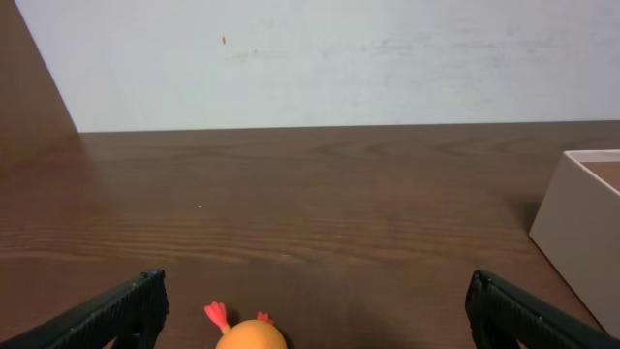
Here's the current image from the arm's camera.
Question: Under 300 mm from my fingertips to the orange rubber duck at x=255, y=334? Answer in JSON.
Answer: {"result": true}

